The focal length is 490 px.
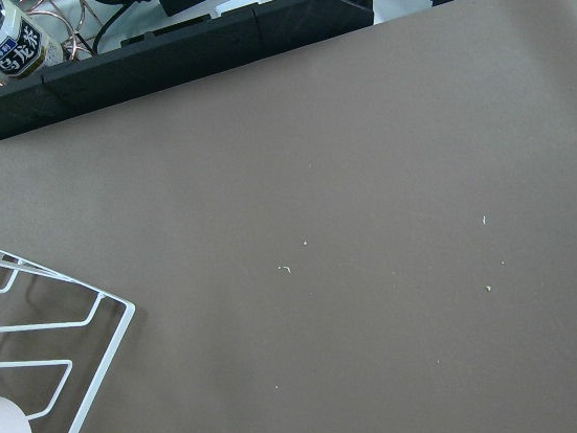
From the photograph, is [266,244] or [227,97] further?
[227,97]

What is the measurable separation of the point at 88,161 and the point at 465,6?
0.37 meters

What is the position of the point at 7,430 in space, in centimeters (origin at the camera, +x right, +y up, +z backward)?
(-16.7, -12.8, -29.5)

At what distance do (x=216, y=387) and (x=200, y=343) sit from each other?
3.6 cm

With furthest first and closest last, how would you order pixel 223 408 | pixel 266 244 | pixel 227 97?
1. pixel 227 97
2. pixel 266 244
3. pixel 223 408

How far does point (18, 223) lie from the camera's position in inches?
17.04

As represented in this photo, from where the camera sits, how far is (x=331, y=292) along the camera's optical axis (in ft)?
1.28

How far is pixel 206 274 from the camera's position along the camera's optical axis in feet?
1.32

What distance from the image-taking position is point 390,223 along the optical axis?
1.308ft

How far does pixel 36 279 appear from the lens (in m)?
0.42

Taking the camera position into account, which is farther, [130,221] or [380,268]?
[130,221]

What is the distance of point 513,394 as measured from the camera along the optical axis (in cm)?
35.5

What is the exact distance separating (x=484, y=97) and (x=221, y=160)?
236mm

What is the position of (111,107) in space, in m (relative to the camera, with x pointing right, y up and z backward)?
(-0.162, 0.100, -0.454)

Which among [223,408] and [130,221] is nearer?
[223,408]

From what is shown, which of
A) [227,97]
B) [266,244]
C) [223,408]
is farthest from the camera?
[227,97]

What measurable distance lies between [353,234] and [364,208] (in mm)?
24

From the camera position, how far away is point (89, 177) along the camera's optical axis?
17.22 inches

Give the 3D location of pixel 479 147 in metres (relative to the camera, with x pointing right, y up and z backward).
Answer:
(0.162, 0.058, -0.408)

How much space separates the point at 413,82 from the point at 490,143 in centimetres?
8.7

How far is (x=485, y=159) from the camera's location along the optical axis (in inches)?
15.92

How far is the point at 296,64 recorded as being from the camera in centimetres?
44.6

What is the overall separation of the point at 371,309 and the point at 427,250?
0.07 meters
